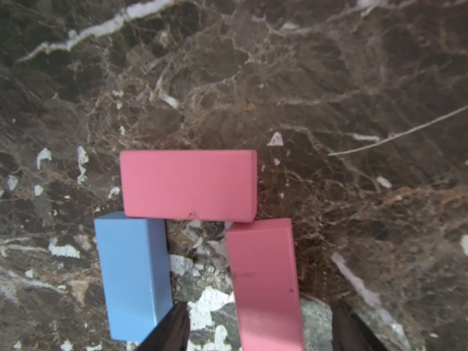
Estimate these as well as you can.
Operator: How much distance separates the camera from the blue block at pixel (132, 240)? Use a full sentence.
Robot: The camera sees the blue block at pixel (132, 240) at a depth of 4.1in.
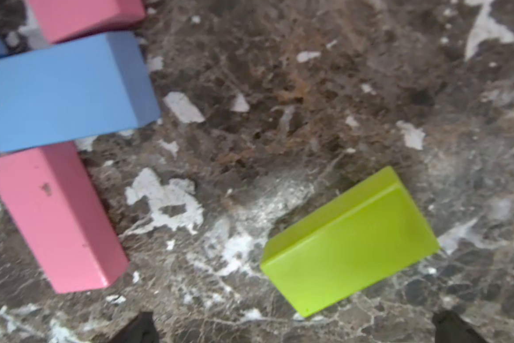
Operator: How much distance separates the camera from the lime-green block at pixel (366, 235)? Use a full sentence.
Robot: The camera sees the lime-green block at pixel (366, 235) at a depth of 4.1in.
